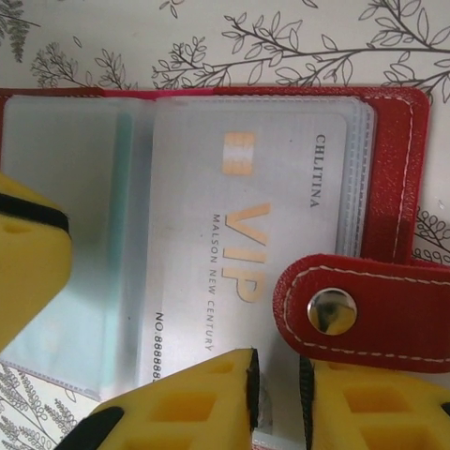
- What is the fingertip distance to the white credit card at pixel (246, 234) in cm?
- The distance from the fingertips to the white credit card at pixel (246, 234) is 3.4 cm.
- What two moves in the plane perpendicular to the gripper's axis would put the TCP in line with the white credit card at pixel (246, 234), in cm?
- In the gripper's frame, pointing the fingers straight at the white credit card at pixel (246, 234) calls for a shift of 0.9 cm to the left and 2.9 cm up.
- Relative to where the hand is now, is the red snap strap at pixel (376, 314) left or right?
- Relative to the end effector, the red snap strap at pixel (376, 314) falls on the right.
